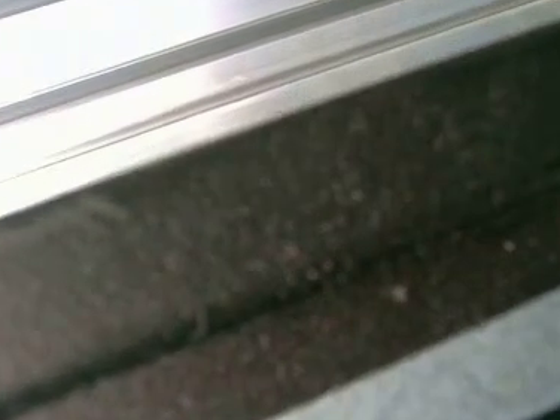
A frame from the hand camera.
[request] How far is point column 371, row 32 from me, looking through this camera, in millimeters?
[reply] 220
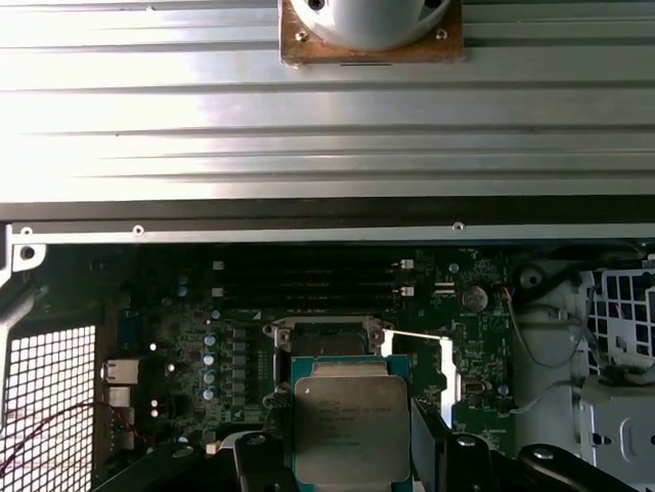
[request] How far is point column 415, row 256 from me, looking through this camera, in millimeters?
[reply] 320
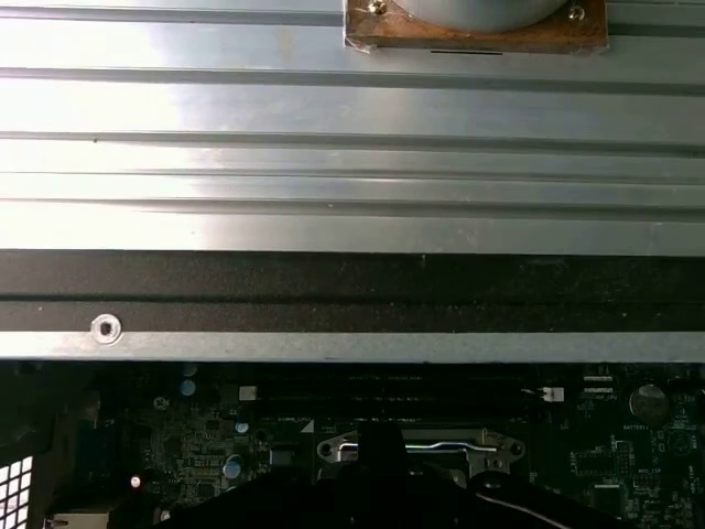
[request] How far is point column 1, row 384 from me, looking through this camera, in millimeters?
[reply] 122
